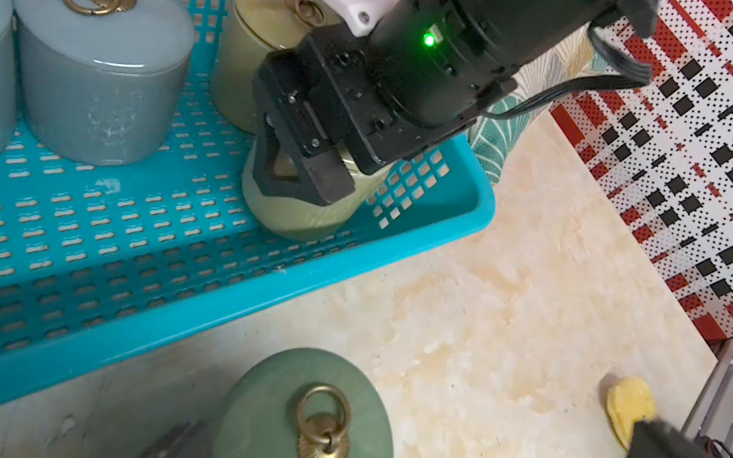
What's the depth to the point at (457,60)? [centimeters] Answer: Roughly 17.5 centimeters.
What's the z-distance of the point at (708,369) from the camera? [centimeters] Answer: Roughly 52.5 centimeters.
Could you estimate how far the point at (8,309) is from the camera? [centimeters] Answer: Roughly 24.8 centimeters.
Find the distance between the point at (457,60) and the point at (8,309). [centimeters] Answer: Roughly 24.5 centimeters.
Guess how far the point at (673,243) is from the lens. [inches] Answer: Roughly 24.5 inches.
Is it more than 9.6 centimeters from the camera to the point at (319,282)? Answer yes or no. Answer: Yes.
